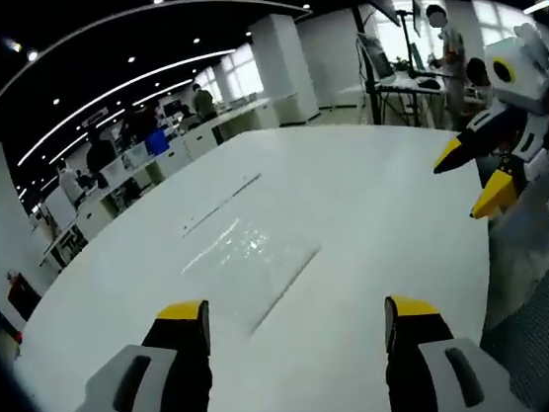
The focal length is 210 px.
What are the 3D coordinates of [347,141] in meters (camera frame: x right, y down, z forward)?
(0.240, -0.216, 0.648)

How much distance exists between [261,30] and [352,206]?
495.1 cm

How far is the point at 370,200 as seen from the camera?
0.373 meters

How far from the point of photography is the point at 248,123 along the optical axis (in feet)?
10.631

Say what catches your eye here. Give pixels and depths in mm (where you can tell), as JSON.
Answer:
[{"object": "clear resealable bag", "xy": [248, 262]}, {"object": "white table", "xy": [366, 215], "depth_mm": 344}]

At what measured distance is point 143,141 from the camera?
2013 mm

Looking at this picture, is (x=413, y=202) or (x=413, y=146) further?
(x=413, y=146)

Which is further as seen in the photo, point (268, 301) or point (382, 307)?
point (268, 301)

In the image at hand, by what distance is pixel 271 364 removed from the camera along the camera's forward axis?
0.193 metres

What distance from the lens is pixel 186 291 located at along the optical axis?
1.071 ft

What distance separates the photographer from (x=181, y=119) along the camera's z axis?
4.265m

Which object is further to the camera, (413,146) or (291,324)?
(413,146)

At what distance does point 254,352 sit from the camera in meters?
0.211

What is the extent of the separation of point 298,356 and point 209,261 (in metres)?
0.246

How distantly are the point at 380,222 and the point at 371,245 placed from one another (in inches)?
2.10

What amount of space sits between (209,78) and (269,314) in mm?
7128

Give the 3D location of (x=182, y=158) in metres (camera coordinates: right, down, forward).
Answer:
(-1.084, -0.545, 2.232)

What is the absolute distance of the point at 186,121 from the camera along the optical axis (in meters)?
3.453
